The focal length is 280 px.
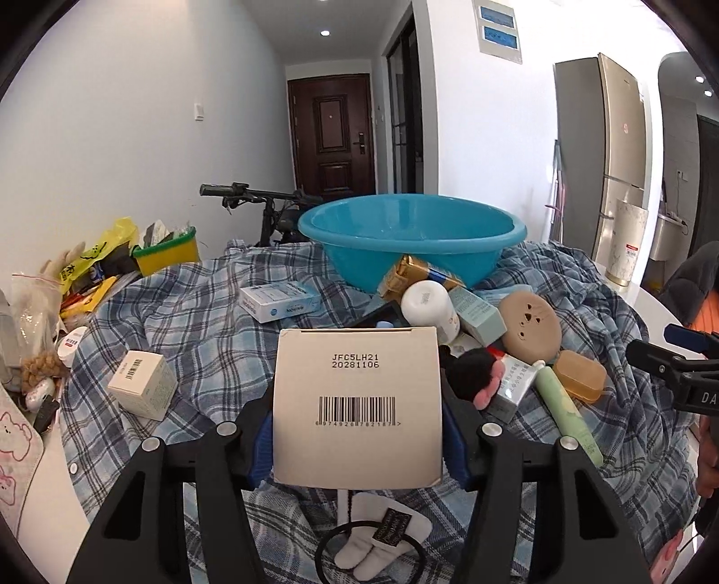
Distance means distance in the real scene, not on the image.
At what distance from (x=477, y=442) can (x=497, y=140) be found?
1850 mm

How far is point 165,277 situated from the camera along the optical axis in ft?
1.284

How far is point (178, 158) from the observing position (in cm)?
87.5

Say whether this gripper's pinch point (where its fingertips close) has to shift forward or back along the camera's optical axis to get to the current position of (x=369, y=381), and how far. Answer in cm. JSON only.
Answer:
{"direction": "back", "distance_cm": 4.0}

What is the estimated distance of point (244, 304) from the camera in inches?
12.23

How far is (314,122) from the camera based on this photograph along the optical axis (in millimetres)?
3401

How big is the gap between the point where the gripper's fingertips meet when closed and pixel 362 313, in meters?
0.207

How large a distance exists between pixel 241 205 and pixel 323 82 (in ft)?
9.560

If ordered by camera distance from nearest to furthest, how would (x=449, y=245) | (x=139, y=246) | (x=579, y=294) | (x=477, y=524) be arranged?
1. (x=477, y=524)
2. (x=449, y=245)
3. (x=579, y=294)
4. (x=139, y=246)

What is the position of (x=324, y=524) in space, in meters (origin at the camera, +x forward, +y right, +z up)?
(0.129, -0.022, -0.136)

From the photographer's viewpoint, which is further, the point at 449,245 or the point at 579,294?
the point at 579,294

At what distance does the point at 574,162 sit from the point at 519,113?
1.596ft

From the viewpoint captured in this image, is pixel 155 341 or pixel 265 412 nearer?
pixel 265 412

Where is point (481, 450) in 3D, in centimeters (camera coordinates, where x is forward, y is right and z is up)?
(6.7, 3.6, -4.3)

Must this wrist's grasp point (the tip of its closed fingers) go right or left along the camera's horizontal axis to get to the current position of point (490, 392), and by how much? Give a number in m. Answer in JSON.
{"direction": "right", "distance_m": 0.081}

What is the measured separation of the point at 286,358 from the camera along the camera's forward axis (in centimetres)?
9.6

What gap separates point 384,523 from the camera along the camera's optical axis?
0.107 m

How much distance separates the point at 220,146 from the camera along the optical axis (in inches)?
50.61

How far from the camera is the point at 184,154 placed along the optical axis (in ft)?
2.987

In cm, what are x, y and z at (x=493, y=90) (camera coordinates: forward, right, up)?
(116.0, 81.7, 130.4)

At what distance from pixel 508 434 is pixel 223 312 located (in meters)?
0.360

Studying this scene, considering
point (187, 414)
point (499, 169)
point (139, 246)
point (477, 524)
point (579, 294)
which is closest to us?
point (477, 524)

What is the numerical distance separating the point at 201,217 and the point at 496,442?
4.641 ft

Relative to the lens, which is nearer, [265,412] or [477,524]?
[477,524]

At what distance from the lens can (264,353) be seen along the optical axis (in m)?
0.265

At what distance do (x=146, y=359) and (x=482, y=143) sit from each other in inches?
71.60

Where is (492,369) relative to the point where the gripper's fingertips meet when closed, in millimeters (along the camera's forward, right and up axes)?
(23, 82, -6)
